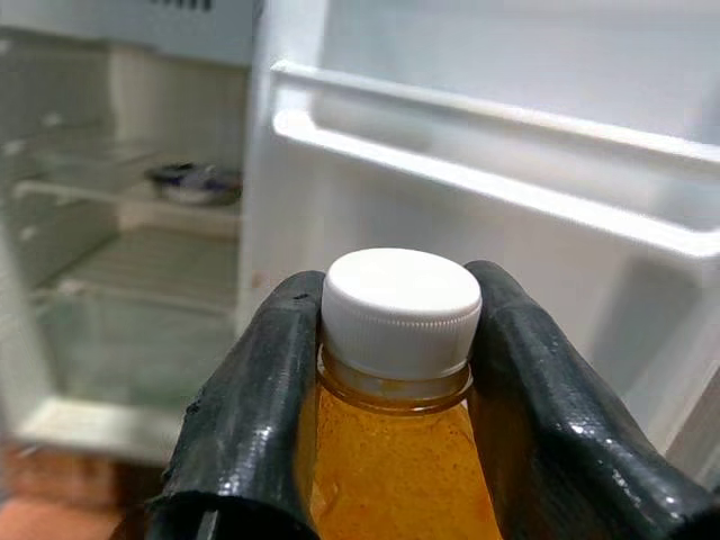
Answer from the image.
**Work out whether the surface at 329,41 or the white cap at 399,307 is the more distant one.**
The surface at 329,41.

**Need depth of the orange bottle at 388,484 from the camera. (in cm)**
8.3 centimeters.

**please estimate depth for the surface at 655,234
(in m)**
0.249 meters.

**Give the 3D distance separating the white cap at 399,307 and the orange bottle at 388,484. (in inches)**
1.4 inches.

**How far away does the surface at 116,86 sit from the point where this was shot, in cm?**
85.1 centimeters.

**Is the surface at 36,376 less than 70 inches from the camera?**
Yes.

